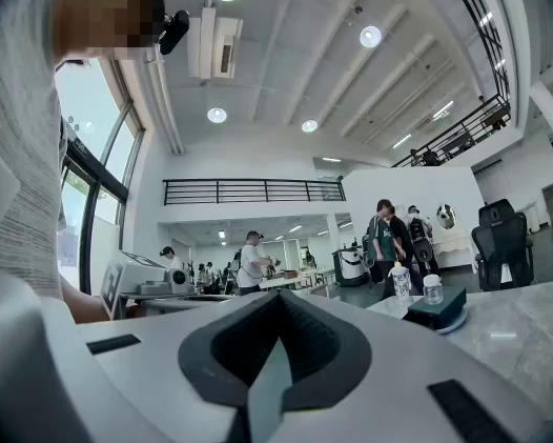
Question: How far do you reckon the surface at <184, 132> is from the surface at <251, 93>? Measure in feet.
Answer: about 8.1 feet

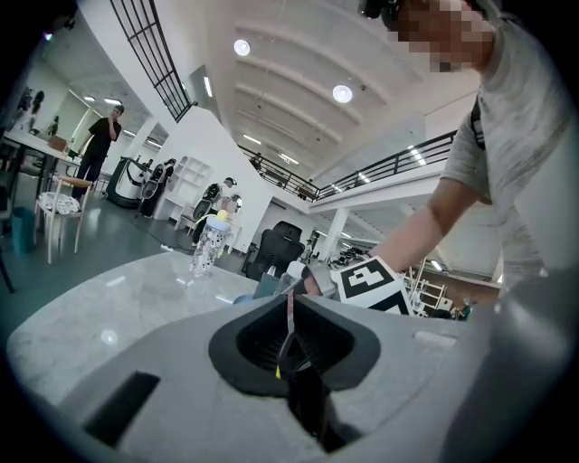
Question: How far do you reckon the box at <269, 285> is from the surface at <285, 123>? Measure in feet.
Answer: about 21.7 feet

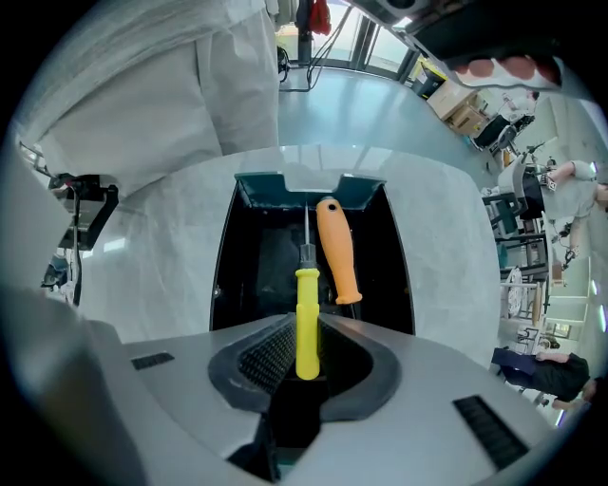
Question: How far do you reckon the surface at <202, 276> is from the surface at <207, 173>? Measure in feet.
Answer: about 0.4 feet

